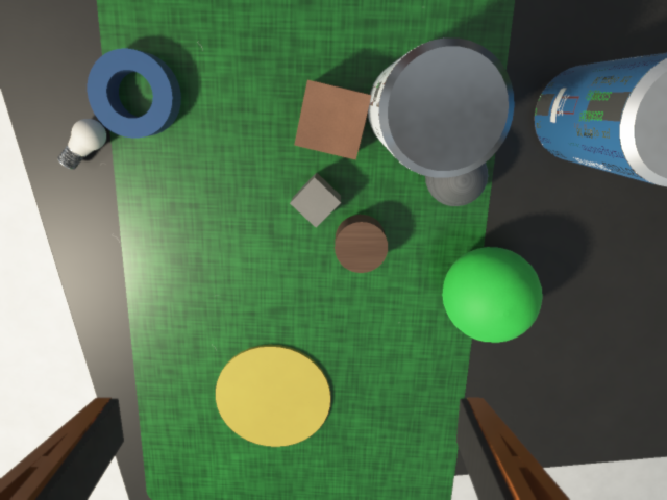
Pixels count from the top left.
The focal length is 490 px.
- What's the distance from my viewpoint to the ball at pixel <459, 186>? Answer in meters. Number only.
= 0.326
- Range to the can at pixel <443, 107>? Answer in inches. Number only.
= 9.2
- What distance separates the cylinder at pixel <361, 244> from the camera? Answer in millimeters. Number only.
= 357
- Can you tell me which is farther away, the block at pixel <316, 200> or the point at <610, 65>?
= block at pixel <316, 200>
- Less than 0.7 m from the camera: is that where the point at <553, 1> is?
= yes
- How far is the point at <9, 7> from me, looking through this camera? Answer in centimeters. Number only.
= 33.8
